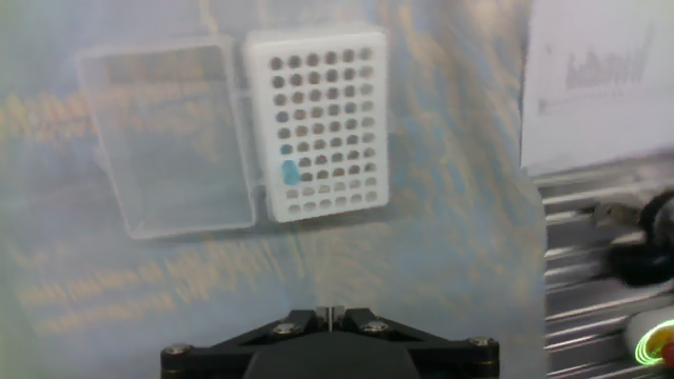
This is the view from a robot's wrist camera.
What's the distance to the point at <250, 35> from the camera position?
About 0.344 meters.
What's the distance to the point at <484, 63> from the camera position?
About 0.369 meters.
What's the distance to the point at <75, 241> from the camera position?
About 0.359 meters.
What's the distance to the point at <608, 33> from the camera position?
About 0.385 meters.
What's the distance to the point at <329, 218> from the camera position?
About 0.385 meters.
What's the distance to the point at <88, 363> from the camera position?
About 0.381 meters.
